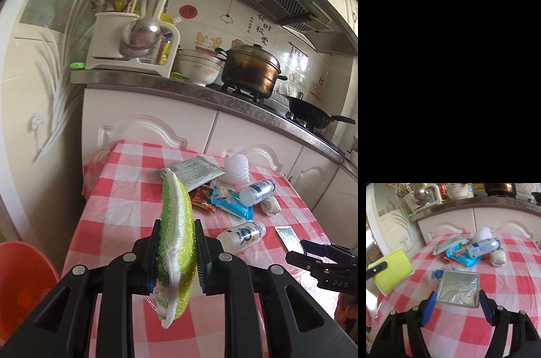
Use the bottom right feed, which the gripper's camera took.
larger camera distance the point at (410, 272) or the square silver foil packet near (459, 289):
the point at (410, 272)
straight-line distance the point at (410, 272) to the square silver foil packet near (459, 289):
6 inches
the point at (459, 336) or the point at (495, 248) farther away:
the point at (495, 248)
camera range to the point at (442, 215):
16 inches
the point at (420, 263) range from camera:
13 inches
depth of the point at (425, 266):
12 inches
the point at (495, 277) distance from viewpoint:
7 inches
